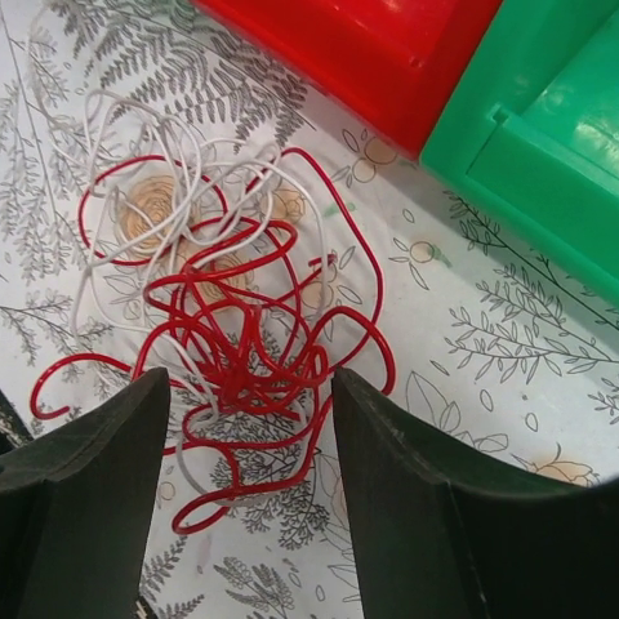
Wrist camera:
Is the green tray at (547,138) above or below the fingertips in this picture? above
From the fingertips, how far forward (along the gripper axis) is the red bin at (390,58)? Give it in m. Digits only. 0.075
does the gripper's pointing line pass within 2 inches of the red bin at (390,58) nope
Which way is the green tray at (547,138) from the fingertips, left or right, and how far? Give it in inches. 3.2 to the right
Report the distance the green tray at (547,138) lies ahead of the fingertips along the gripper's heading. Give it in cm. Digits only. 4.4
